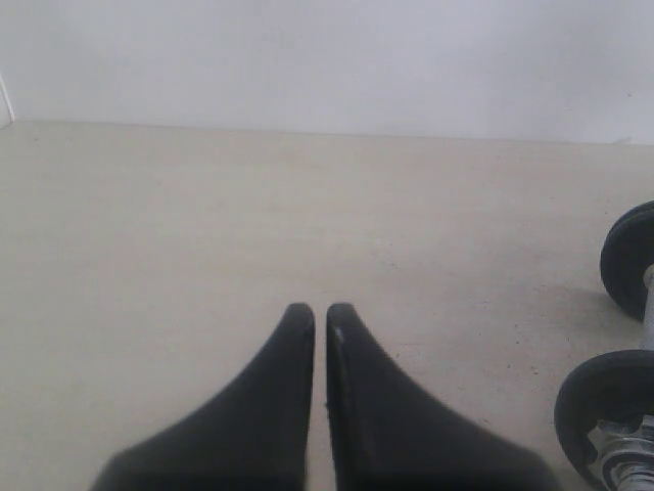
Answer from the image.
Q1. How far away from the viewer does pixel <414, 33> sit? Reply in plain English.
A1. The camera sees pixel <414, 33> at a depth of 59.5 centimetres.

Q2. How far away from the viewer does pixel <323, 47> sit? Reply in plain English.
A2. The camera sees pixel <323, 47> at a depth of 61.4 centimetres.

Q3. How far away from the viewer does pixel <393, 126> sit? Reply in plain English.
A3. The camera sees pixel <393, 126> at a depth of 66.5 centimetres.

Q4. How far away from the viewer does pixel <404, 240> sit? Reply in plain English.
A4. The camera sees pixel <404, 240> at a depth of 46.7 centimetres.

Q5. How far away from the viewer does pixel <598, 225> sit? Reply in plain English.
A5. The camera sees pixel <598, 225> at a depth of 49.2 centimetres.

